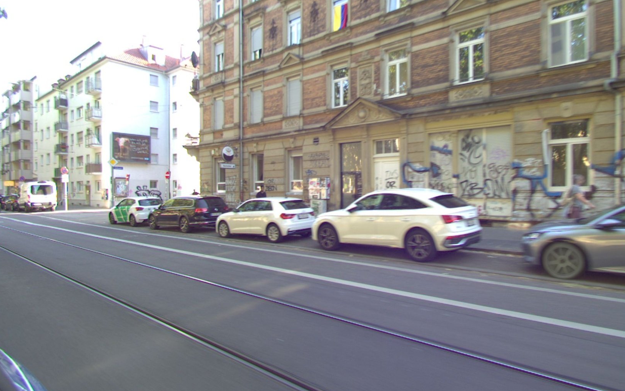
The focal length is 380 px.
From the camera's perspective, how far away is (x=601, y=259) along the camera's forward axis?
21.1ft

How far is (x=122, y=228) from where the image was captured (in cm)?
1971

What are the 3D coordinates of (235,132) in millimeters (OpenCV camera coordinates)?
(-4766, -3782, 23833)

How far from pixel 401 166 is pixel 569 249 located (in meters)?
9.69

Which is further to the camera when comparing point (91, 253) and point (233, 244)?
point (233, 244)

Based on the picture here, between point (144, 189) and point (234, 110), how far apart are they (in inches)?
841

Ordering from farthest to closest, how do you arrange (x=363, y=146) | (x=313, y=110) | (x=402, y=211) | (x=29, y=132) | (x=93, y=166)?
(x=29, y=132) → (x=93, y=166) → (x=313, y=110) → (x=363, y=146) → (x=402, y=211)

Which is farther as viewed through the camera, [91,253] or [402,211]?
[91,253]

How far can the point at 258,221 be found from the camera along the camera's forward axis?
12729mm

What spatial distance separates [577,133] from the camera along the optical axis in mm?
14856

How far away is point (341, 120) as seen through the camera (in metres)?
18.0

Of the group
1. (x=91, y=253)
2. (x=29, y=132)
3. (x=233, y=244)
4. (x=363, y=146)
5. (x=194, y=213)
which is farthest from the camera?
(x=29, y=132)

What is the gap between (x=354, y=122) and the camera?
17.6m

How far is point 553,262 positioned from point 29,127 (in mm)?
71480

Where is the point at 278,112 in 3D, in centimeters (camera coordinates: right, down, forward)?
(-185, -451, 2137)

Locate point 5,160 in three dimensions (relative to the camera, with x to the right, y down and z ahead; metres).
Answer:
(-48.73, -5.50, 63.10)

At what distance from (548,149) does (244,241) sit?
1065 centimetres

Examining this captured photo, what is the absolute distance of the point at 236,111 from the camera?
23648 millimetres

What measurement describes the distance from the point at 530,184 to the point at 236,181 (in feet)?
53.4

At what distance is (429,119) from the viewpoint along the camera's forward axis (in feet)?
50.2

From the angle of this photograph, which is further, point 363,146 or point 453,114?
point 363,146

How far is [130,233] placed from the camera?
1690 centimetres

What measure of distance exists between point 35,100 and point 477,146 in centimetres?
6415
